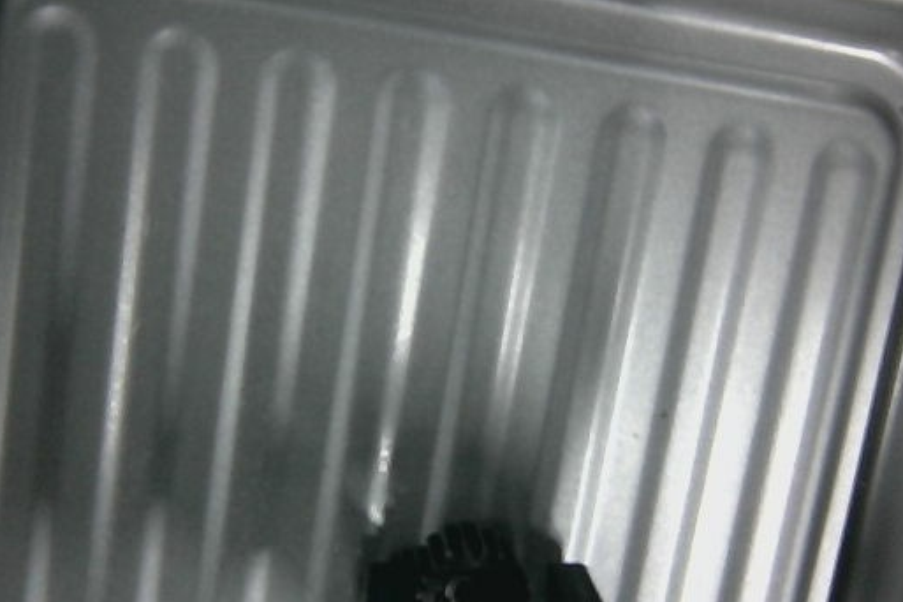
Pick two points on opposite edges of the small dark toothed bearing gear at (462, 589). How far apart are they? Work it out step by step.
Physical size ≈ 2.0 cm
Edge pixels: (418, 589), (527, 589)
Size in pixels = 527 - 418 = 109 px
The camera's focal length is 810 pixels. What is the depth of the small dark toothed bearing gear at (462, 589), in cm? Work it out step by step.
Depth = focal length * physical size / size in pixels = 810 * 2.0 / 109 = 14.9 cm
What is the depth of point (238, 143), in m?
0.143
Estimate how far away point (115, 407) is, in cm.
14.8
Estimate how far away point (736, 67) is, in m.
0.147
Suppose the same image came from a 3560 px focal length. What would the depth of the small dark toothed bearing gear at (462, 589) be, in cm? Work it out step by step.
Depth = focal length * physical size / size in pixels = 3560 * 2.0 / 109 = 65.3 cm
